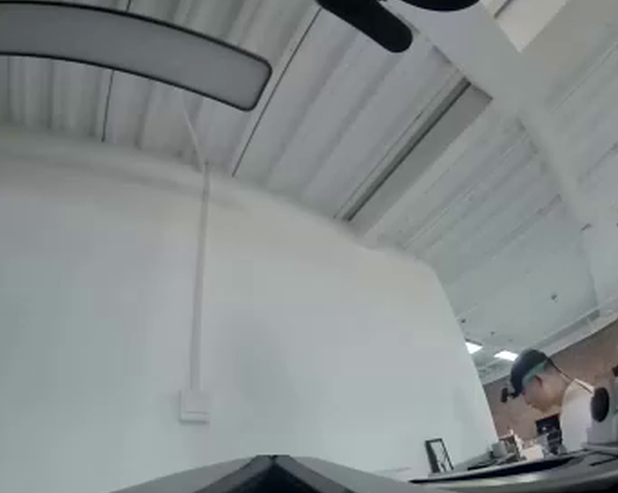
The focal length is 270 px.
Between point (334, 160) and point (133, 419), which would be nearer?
point (133, 419)

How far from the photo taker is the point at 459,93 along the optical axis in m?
1.447

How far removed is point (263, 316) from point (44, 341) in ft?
2.348

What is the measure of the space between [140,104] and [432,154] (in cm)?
153.4

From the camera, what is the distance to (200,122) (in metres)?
1.301

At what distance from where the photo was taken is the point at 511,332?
147.61 inches

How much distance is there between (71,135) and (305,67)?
3.904 ft

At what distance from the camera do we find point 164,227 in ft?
3.292

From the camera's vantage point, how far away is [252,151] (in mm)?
1470

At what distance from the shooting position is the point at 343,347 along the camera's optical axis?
3.562ft

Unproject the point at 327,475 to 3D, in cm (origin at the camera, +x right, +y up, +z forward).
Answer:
(0.9, -7.7, 7.3)

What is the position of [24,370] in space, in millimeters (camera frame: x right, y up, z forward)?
(-713, -269, 419)

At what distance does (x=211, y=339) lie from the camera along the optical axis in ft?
2.575

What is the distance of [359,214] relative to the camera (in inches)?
73.41

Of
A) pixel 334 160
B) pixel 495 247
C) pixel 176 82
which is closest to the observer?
pixel 176 82

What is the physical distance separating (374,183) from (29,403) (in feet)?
6.225

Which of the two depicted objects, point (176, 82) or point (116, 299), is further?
point (176, 82)

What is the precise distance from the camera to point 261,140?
4.729ft

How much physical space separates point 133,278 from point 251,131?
961mm

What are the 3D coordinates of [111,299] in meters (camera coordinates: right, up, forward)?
(-0.596, -0.137, 0.690)

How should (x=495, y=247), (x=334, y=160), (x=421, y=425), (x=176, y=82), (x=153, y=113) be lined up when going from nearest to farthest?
(x=176, y=82) < (x=421, y=425) < (x=153, y=113) < (x=334, y=160) < (x=495, y=247)

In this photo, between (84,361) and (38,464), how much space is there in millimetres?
290
